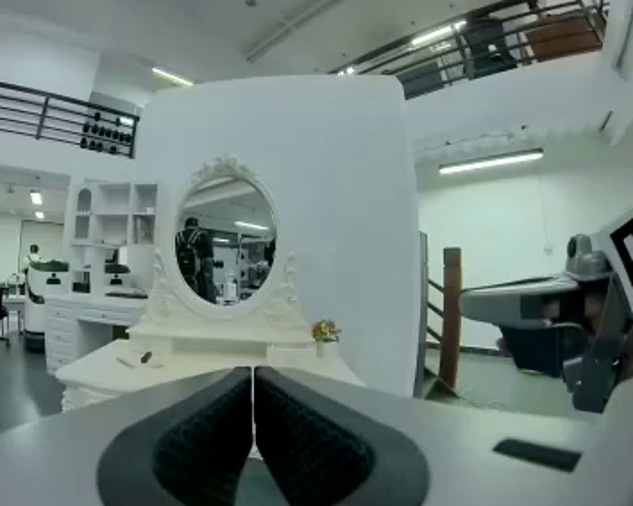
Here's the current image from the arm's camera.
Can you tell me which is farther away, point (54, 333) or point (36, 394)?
Point (54, 333).
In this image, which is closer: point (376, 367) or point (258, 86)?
Point (376, 367).
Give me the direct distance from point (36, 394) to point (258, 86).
9.8 ft.
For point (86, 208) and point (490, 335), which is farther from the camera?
Point (490, 335).
